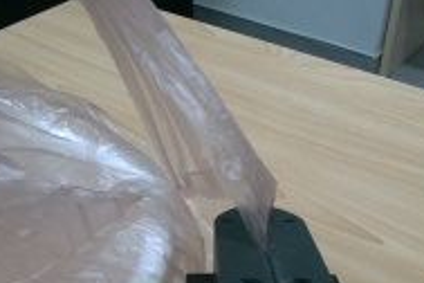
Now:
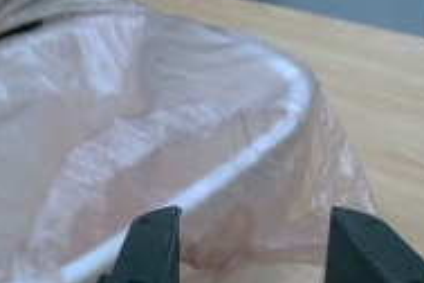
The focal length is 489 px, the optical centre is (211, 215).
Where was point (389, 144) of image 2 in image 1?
[337, 208]
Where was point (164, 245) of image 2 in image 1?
on the gripper
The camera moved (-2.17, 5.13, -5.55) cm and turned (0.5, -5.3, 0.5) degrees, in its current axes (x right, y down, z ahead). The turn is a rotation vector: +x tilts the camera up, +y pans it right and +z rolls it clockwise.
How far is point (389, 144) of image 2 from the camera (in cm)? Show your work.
Same point in image 1: (337, 208)
Lens distortion: small
Without the rotation = (337, 208) rotated by (-0.5, 5.3, -0.5) degrees = (386, 211)
Parallax in y = 211 - 144 = 67 px
Pixels from centre = 211 - 215 = -4 px
Depth = (focal length * move down - pixels from centre * move ahead) / parallax = (489 * 5.13 - (-4) * (-5.55)) / 67 = (2508.57 - 22.2) / 67 = 2486.37 / 67 = 37.1 cm
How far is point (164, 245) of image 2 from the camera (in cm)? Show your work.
Same point in image 1: it moves with the camera, so can't triangulate
Estimated depth ~ 8.5 cm
